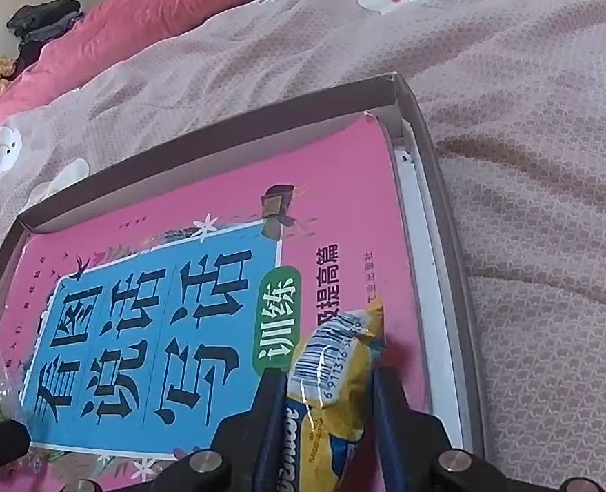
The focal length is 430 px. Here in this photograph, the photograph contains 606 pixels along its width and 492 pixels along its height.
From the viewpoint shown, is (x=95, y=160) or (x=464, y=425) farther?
(x=95, y=160)

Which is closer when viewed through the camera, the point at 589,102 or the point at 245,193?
the point at 589,102

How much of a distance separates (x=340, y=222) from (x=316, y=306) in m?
0.042

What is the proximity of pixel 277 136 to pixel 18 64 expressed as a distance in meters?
1.913

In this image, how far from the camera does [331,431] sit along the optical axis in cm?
9.9

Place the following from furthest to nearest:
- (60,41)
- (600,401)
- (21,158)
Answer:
(60,41)
(21,158)
(600,401)

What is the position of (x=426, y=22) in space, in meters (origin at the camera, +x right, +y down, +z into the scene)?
(0.080, -0.152, 0.248)

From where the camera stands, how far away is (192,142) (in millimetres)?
240

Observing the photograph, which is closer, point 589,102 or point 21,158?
point 589,102

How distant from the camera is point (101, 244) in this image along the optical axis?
10.04 inches

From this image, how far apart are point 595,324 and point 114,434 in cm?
19.5

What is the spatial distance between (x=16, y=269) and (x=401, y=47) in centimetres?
31.4

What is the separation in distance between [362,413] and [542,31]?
234 millimetres

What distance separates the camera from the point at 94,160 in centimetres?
33.9

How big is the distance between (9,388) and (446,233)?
8.67 inches

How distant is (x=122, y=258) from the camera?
236 millimetres

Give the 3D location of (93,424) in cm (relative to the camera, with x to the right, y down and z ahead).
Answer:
(-9.9, 8.1, 16.7)

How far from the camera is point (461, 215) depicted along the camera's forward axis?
0.163 m

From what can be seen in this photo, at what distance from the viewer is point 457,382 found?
122 millimetres

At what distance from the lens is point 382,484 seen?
11.2 cm

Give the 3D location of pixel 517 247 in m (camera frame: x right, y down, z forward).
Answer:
(0.080, 0.000, 0.144)

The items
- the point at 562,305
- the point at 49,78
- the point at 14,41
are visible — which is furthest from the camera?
the point at 14,41

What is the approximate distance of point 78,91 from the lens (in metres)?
0.466
